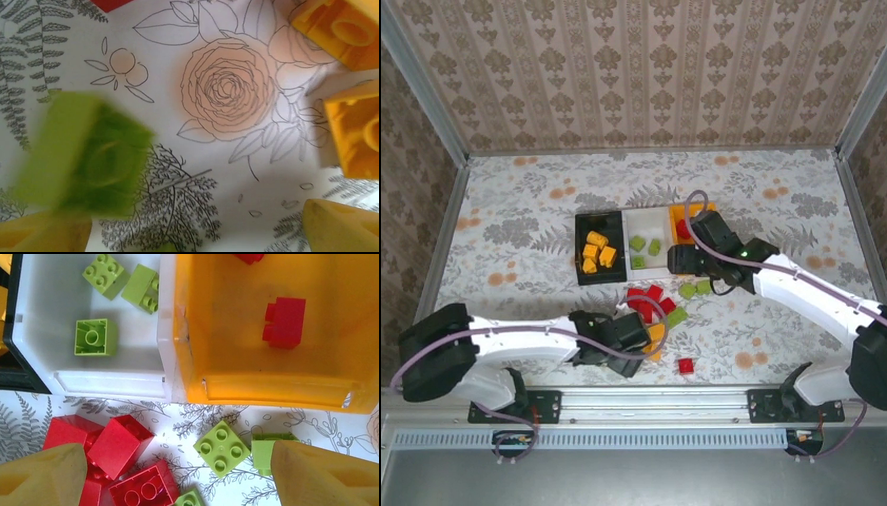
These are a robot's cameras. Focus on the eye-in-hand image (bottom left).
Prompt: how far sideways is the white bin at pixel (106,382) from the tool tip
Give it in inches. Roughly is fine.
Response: left by 2in

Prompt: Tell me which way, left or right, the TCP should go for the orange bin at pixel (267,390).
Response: right

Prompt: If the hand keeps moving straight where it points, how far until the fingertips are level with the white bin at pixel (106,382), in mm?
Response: 107mm

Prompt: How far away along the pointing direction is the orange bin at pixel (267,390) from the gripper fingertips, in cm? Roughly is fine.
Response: 8cm

